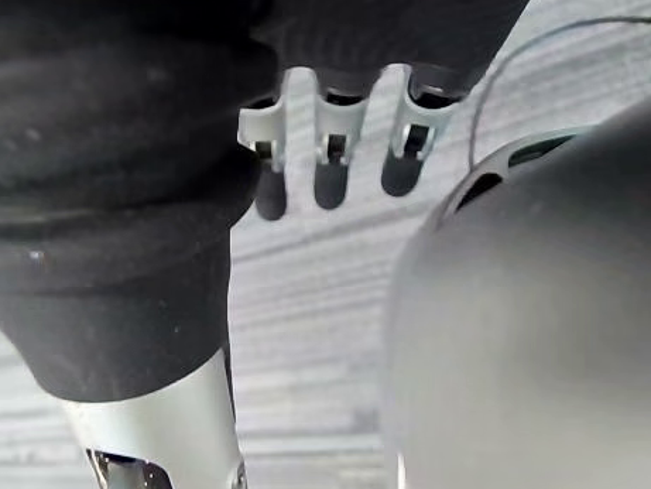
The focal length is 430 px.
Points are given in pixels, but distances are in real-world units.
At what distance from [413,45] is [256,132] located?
0.06 meters

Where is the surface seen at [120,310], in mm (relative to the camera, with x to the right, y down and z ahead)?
(-29, 9, 60)

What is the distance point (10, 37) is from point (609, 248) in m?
0.12

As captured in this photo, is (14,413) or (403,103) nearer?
(403,103)

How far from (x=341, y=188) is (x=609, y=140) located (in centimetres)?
9.9

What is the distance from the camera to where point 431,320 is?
148 mm

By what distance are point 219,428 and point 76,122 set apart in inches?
2.37

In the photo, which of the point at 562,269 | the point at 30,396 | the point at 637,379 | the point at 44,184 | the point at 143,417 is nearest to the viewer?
the point at 44,184

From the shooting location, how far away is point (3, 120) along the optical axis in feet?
0.14

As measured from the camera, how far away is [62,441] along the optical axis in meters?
0.75

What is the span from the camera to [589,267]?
0.358 ft

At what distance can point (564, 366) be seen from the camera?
0.348 feet

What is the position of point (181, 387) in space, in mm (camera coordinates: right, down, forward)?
(-24, 24, 71)

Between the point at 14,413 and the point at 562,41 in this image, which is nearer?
the point at 562,41

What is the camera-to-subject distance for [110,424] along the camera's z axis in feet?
0.22

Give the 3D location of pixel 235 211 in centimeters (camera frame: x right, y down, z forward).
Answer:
(-1.4, -0.5, 6.6)

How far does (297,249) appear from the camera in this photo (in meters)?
0.60

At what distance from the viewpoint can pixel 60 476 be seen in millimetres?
741

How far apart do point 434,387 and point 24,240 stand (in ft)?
0.40

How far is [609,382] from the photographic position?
3.85 inches

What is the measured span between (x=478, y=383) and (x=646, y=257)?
0.176ft

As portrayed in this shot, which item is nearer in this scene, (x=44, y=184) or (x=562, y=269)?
(x=44, y=184)

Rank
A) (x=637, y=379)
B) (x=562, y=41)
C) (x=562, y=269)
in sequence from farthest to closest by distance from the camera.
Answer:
(x=562, y=41)
(x=562, y=269)
(x=637, y=379)
